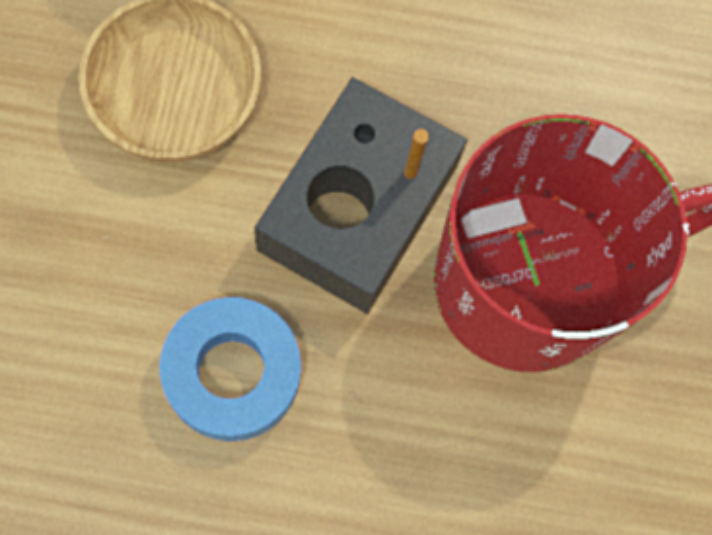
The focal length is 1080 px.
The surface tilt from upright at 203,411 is 90°.
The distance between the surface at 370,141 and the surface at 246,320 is 108 millimeters.
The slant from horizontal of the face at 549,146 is 88°.
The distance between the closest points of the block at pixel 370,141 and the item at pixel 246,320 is 26 millimeters.
